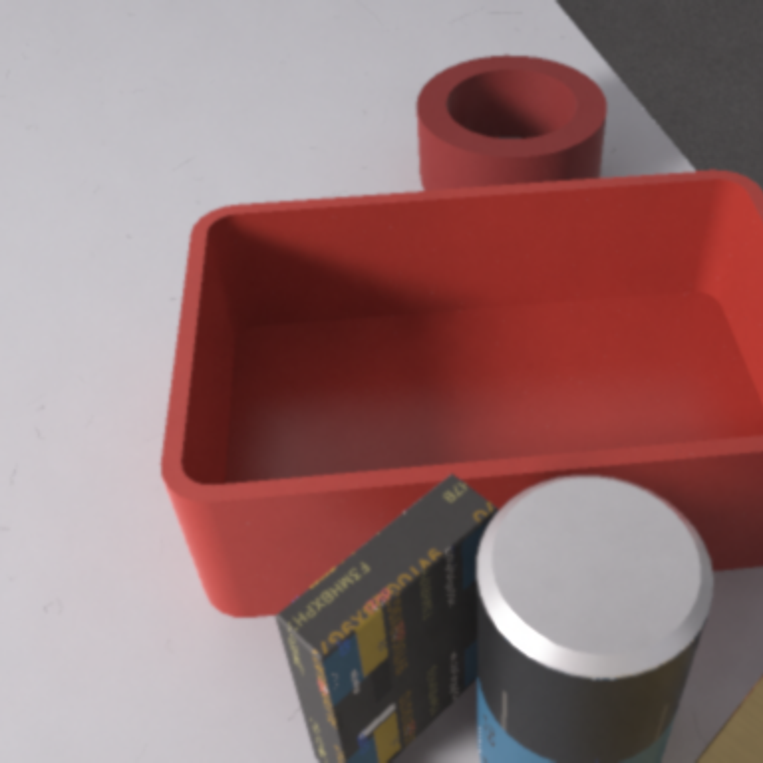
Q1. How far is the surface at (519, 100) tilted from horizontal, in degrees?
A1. 90

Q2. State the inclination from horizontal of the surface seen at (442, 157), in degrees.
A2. 90

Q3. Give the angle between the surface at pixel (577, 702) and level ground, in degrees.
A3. 90

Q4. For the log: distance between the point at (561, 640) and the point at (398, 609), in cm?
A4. 6.0

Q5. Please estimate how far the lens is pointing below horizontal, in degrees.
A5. 46

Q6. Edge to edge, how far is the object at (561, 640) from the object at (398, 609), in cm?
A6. 0.9

